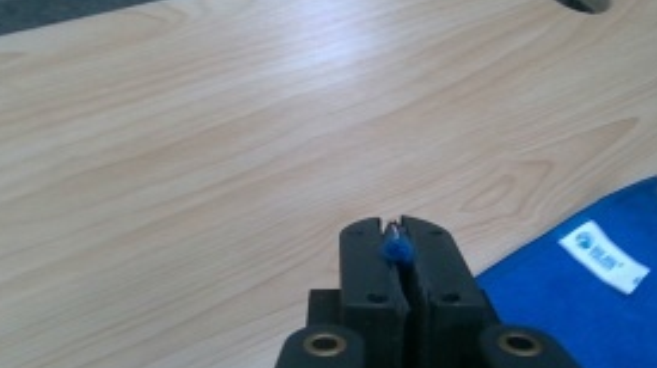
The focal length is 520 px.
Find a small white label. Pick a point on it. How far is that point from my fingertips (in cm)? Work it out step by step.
Where the fingertips would meet: pixel (381, 266), depth ≈ 11.4 cm
Small white label: pixel (588, 244), depth ≈ 22.8 cm
Forward = object depth - fingertip depth = 22.8 - 11.4 = 11.4 cm
Right of the fingertips ≈ 10.1 cm
Down from the fingertips ≈ -0.2 cm
Total distance = √(forward² + right² + down²) = √(11.4² + 10.1² + (-0.2)²) = 15.2 cm
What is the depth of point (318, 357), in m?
0.068
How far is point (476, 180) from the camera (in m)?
0.244
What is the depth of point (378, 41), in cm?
29.0
